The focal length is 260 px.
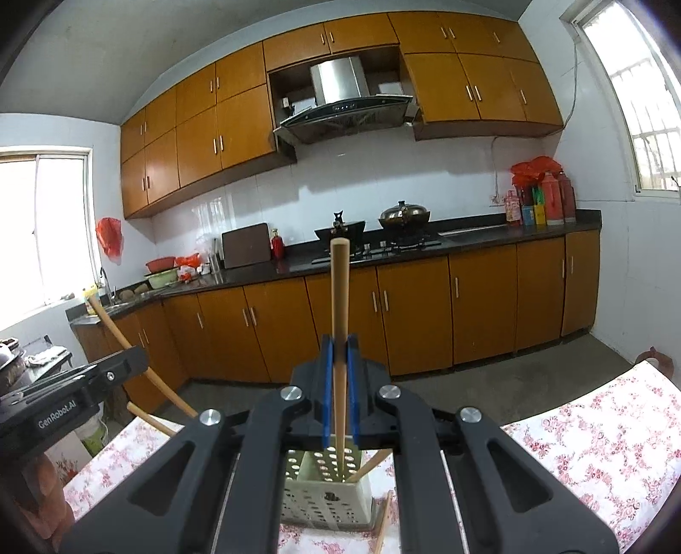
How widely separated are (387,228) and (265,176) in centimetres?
103.8

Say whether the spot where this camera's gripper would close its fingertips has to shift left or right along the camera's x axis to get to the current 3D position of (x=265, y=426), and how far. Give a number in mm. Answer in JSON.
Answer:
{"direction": "left", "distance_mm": 21}

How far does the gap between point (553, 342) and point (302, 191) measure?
210.4 cm

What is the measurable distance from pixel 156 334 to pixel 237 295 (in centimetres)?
73.9

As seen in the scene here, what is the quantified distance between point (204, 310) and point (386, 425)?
1.713 m

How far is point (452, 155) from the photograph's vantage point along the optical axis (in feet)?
5.292

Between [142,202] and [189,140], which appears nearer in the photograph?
[189,140]

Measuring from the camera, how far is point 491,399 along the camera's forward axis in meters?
1.076

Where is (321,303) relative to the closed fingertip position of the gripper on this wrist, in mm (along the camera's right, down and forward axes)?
(-94, 96, 1266)

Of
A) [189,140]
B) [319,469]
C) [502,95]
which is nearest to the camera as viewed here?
[319,469]

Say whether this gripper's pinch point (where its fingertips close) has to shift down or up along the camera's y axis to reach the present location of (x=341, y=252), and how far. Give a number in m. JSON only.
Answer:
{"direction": "up", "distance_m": 0.046}

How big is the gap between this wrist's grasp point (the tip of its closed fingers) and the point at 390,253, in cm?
124.5

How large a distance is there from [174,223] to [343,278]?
256.2 centimetres

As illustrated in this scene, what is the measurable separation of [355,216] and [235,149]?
3.137 feet

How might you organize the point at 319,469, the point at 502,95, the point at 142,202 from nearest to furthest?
the point at 319,469 < the point at 502,95 < the point at 142,202

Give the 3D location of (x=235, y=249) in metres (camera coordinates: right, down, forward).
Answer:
(-0.814, -0.223, 1.937)

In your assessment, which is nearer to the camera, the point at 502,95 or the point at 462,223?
the point at 502,95

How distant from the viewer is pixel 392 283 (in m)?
1.317

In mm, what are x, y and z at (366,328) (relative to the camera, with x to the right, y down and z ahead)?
(145, 269, 1393)

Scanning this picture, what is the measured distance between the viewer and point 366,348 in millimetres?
1422

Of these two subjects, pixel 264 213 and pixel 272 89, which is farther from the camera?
pixel 264 213

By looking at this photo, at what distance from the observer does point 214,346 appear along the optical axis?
1580mm

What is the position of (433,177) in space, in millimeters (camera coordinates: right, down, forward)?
(667, -716, 1674)

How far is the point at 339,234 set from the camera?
1.452 m

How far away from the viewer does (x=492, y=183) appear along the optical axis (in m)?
1.602

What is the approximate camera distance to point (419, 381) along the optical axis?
4.640 ft

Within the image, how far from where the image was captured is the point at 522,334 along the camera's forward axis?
1265 mm
